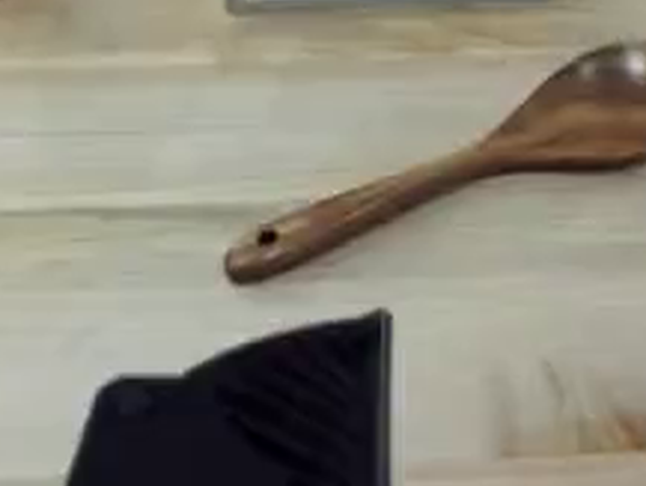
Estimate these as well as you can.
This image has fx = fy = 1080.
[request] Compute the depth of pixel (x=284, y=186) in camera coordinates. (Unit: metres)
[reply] Approximately 0.539 metres.
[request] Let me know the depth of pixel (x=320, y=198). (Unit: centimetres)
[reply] Approximately 53.4 centimetres.
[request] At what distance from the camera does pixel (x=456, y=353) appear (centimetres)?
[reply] About 48.2 centimetres.
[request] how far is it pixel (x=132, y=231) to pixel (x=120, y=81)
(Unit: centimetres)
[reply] Roughly 9.6 centimetres.
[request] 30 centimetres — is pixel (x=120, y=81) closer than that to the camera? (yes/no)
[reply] no
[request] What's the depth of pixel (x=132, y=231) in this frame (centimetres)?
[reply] Close to 52.9 centimetres.
